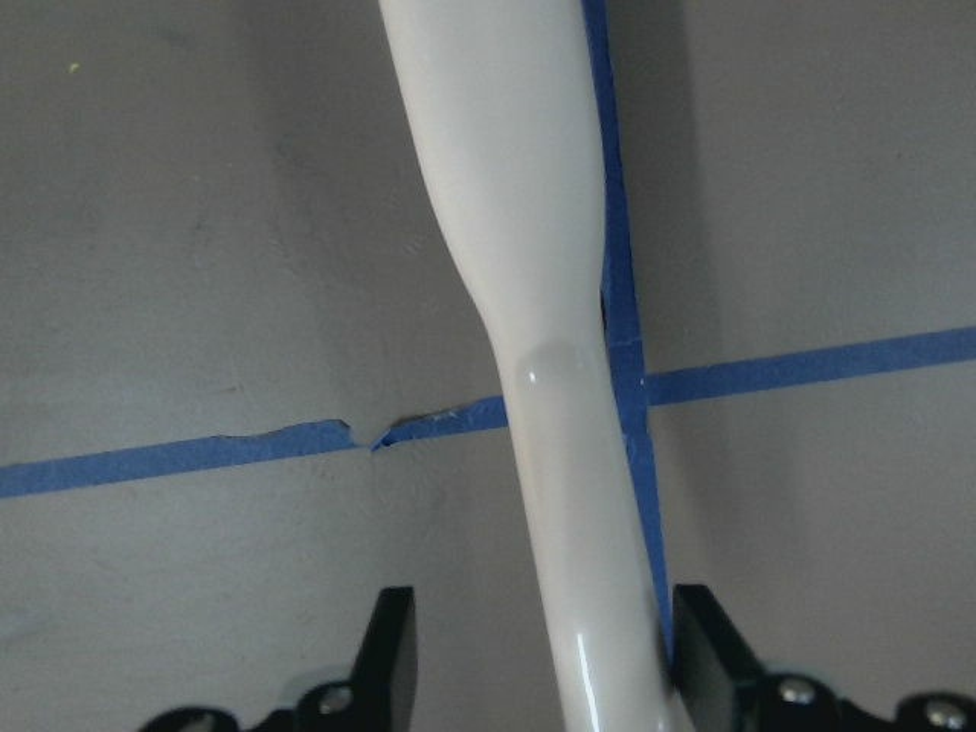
1. Can you tell me the distance from the gripper's fingers to the white brush? I need it in m. No need to be exact.
0.12
